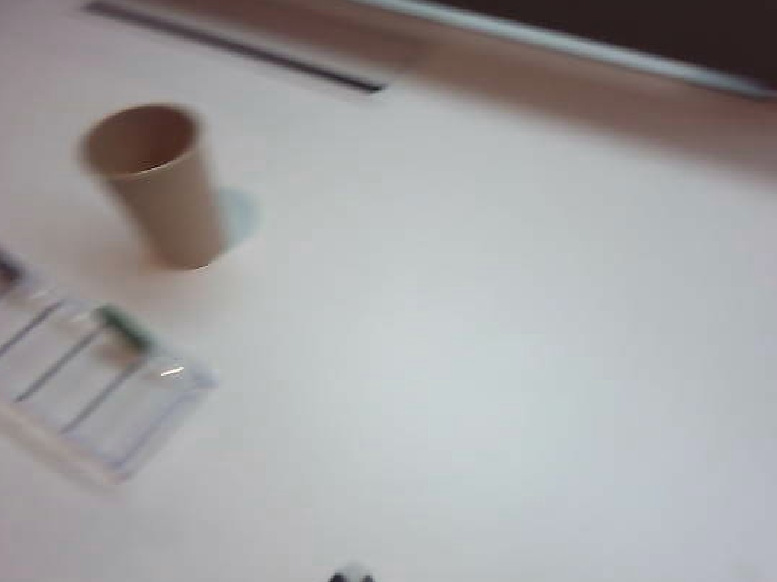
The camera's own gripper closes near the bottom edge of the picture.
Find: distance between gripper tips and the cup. About 416 mm
